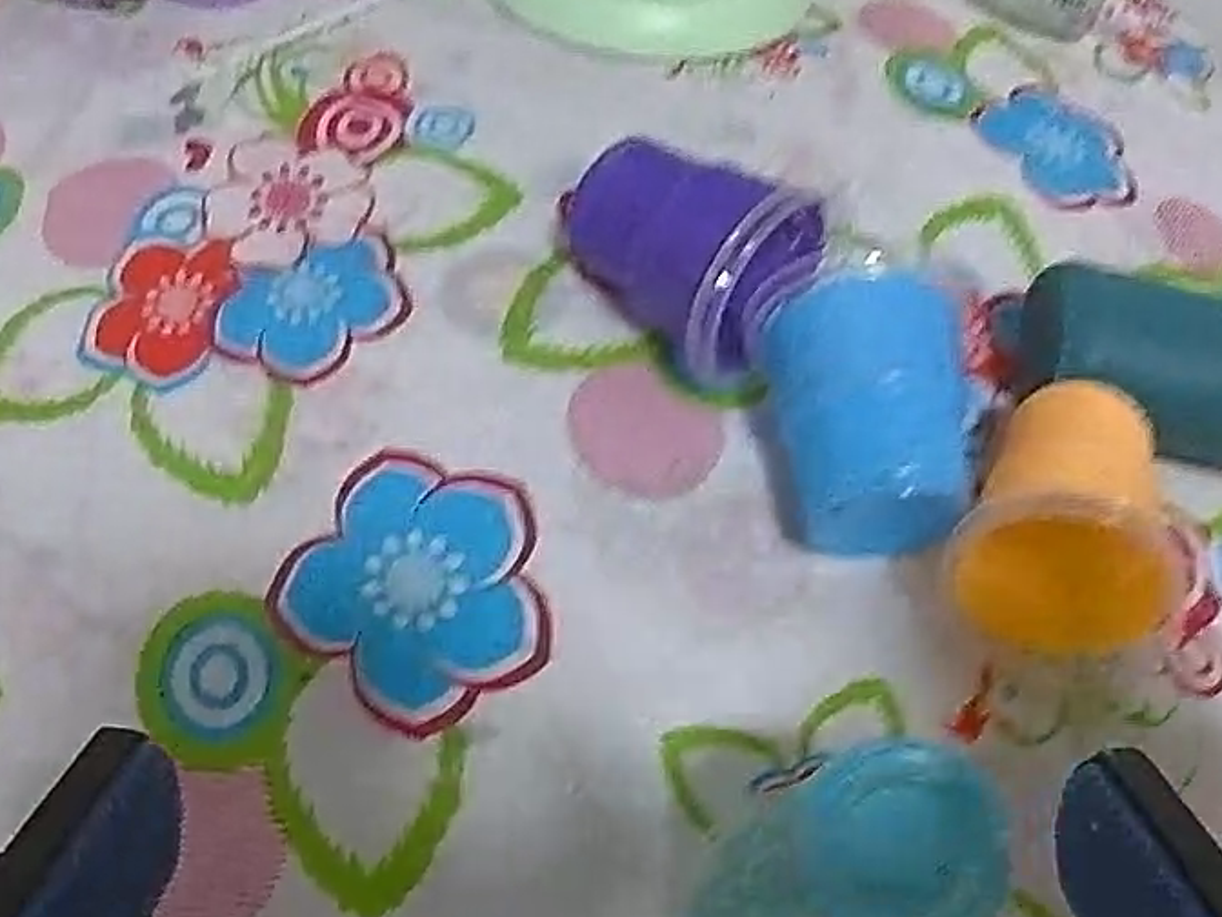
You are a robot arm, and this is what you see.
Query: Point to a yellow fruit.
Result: can't see any yellow fruit
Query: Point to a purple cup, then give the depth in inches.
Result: (693, 250), 14.1 in
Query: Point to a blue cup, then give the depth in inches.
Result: (862, 413), 13.0 in
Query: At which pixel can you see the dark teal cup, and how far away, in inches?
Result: (1155, 368), 14.4 in
